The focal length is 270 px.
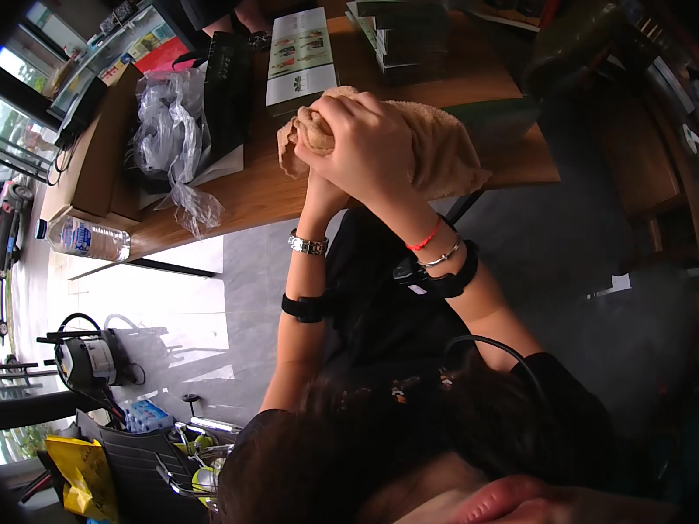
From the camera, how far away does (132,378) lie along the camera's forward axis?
1.178m

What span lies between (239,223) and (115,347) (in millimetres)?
1707

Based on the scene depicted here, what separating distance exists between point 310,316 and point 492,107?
1.169 feet

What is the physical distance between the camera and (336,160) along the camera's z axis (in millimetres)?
233

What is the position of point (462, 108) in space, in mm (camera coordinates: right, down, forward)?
(128, -176, 251)

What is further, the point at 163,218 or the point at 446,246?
the point at 163,218

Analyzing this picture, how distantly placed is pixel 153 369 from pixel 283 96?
162.8 cm

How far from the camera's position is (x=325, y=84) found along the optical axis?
0.306 meters

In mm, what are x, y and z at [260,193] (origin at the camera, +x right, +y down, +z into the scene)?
(-138, -106, 391)

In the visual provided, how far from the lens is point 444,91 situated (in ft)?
1.229

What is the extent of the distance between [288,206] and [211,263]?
1015 millimetres

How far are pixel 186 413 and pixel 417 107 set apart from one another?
5.343ft

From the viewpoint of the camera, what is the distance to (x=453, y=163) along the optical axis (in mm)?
314

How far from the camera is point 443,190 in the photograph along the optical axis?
1.127 feet

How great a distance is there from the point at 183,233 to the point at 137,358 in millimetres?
1517

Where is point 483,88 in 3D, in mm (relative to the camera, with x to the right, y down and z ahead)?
(244, -317, 369)

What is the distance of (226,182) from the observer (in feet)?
1.311

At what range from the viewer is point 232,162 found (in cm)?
38.1

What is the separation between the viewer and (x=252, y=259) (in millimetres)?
1252
